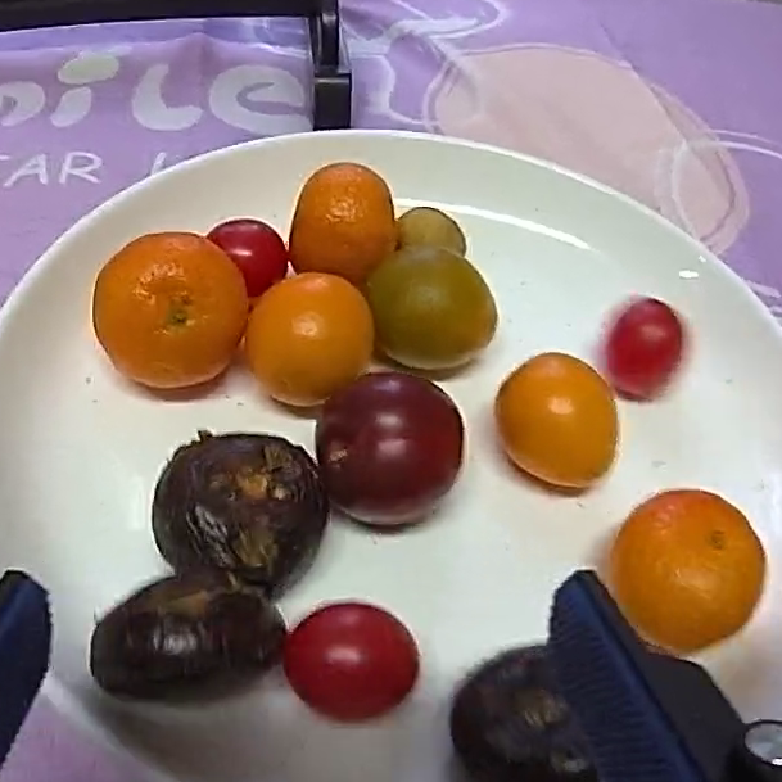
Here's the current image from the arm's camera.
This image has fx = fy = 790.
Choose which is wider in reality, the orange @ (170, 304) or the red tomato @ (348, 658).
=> orange
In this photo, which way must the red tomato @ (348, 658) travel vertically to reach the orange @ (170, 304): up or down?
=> up
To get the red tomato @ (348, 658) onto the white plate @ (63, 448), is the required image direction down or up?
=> up
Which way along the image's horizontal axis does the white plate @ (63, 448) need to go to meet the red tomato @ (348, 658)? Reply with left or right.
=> right
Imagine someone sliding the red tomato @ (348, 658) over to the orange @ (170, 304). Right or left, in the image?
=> left
